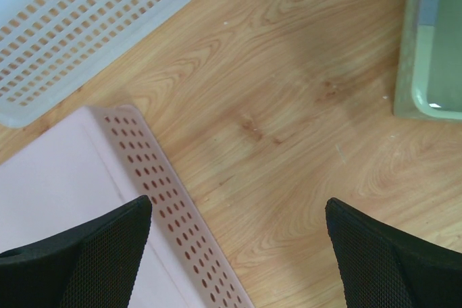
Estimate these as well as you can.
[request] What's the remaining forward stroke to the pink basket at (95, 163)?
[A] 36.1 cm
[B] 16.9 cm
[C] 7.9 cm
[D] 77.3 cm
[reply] C
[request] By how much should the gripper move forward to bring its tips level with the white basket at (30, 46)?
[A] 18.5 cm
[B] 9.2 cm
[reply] A
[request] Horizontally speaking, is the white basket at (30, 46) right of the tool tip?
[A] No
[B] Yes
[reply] A
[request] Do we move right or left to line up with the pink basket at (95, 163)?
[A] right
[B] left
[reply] B
